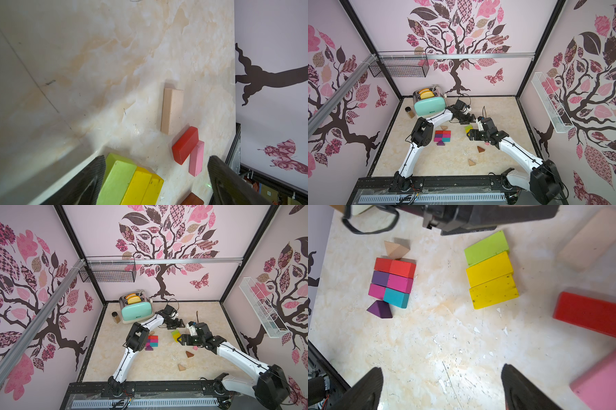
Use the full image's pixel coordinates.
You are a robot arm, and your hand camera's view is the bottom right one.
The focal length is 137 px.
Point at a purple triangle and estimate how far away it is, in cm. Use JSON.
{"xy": [380, 310], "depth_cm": 28.8}
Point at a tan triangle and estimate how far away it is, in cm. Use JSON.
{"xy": [396, 249], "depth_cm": 28.2}
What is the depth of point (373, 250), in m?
0.373
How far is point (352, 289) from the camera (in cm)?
40.7
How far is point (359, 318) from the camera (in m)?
0.373
